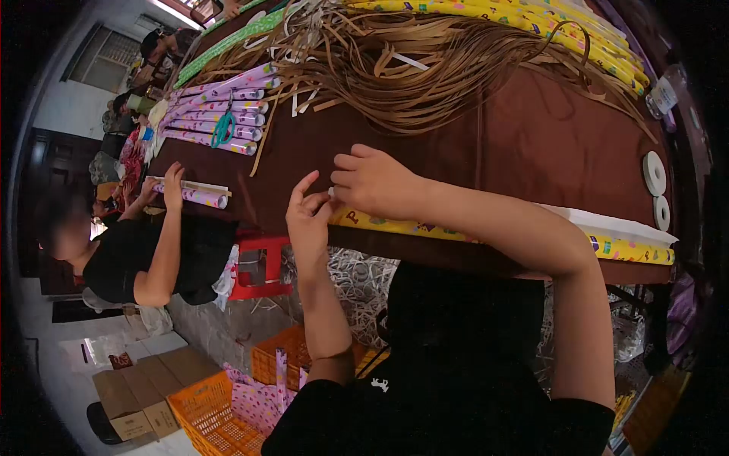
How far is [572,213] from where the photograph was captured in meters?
0.223

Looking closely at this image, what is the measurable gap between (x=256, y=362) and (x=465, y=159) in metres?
1.174

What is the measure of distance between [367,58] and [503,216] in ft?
1.172

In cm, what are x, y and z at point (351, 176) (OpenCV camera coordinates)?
(-1.4, -6.0, 26.3)

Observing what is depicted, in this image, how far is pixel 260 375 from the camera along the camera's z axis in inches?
34.75

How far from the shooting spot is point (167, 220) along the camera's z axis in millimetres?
458

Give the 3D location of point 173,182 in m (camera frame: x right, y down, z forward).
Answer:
(-0.523, -0.126, 0.471)

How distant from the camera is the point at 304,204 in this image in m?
0.337

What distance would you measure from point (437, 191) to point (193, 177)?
64.8cm

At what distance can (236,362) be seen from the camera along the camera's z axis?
1488 millimetres

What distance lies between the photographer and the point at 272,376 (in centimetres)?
88.0

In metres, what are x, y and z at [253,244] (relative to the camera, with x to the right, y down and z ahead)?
(-0.520, 0.075, 1.012)

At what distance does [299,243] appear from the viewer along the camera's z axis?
302 mm

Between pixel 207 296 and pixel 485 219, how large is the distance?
3.919 ft

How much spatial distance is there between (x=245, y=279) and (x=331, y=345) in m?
1.357

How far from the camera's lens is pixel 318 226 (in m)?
0.302

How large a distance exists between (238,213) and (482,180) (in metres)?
0.462

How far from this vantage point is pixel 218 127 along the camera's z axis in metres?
0.432
